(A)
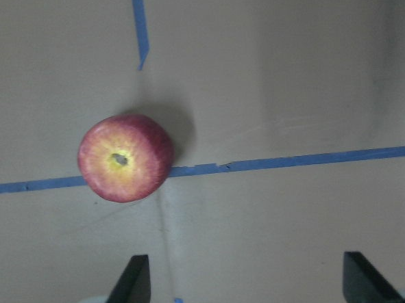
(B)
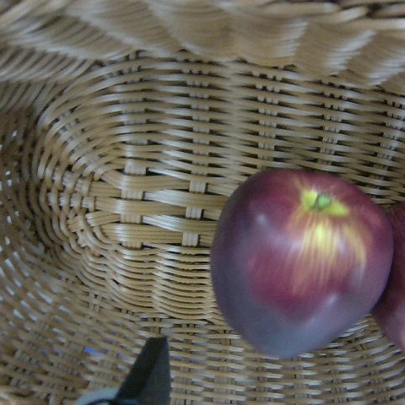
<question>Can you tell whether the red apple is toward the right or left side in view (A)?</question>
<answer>left</answer>
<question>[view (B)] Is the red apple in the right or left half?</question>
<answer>right</answer>
